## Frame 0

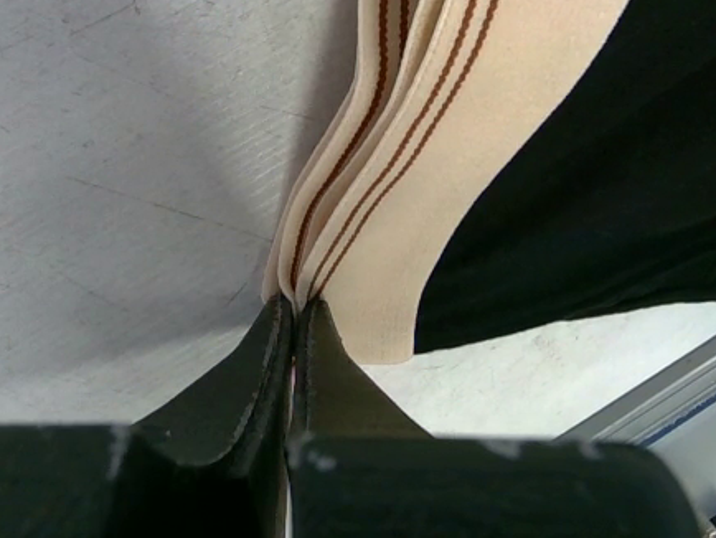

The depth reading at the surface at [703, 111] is 16.3 centimeters.
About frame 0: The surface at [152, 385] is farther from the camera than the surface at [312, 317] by 2.2 centimeters.
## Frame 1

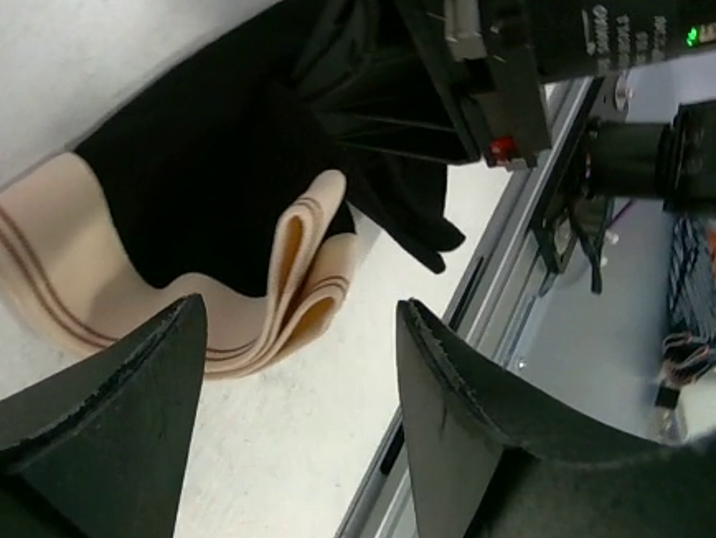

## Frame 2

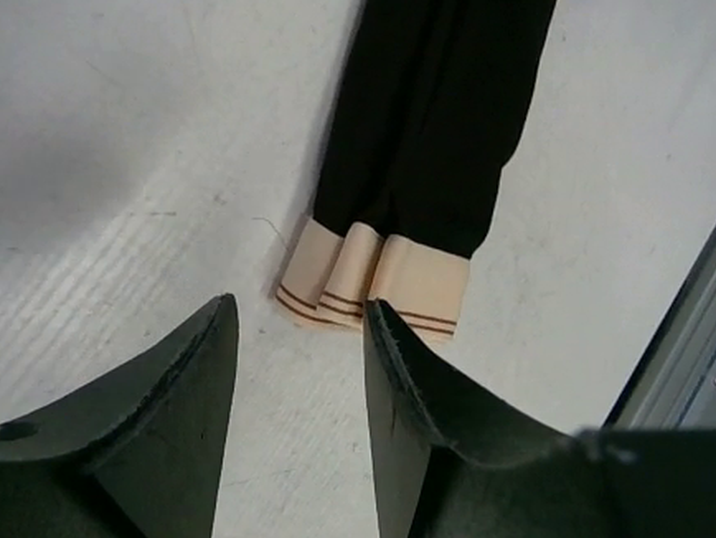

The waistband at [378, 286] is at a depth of 23.7 centimeters.
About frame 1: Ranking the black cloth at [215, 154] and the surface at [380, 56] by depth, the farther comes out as the black cloth at [215, 154].
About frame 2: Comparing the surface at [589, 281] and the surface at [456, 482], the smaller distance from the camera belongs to the surface at [456, 482].
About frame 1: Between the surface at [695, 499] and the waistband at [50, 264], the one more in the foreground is the surface at [695, 499].
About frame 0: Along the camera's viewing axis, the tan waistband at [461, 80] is 11.4 centimeters out.
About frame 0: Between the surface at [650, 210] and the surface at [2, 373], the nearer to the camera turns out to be the surface at [2, 373].
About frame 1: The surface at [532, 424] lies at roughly 8.0 centimeters from the camera.
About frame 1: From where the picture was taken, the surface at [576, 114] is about 51.3 centimeters away.
